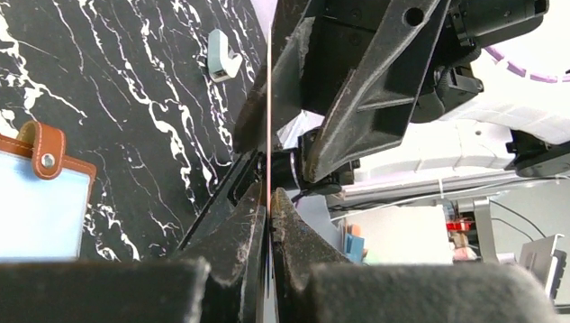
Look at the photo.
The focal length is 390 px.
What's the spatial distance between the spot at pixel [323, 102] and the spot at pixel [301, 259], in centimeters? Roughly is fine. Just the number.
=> 15
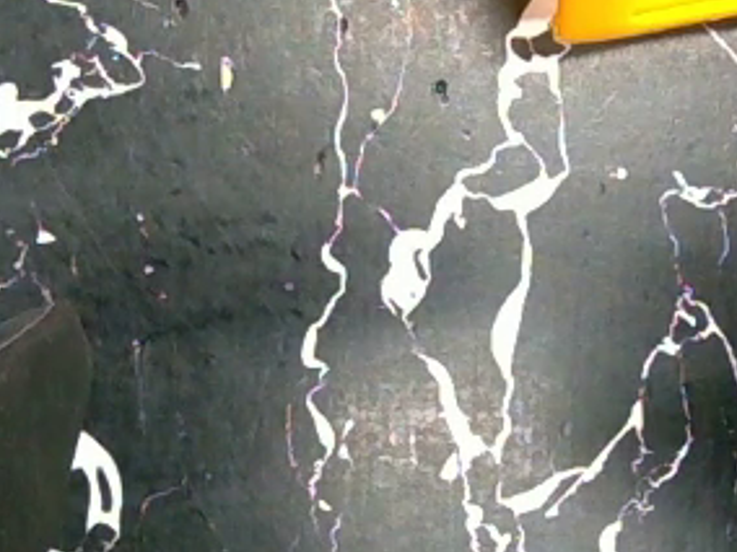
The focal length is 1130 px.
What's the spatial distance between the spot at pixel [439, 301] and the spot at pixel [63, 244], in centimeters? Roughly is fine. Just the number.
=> 9
